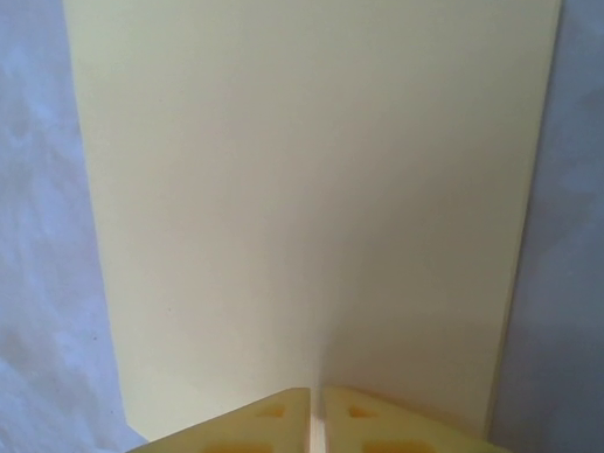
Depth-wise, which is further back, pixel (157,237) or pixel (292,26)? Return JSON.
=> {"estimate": "pixel (157,237)"}
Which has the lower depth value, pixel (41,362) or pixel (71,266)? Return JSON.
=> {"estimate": "pixel (71,266)"}
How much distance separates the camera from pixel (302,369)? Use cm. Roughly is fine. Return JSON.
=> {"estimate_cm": 10}
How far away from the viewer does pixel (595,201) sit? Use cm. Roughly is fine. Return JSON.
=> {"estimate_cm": 6}
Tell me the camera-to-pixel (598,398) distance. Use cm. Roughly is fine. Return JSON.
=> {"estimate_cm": 7}
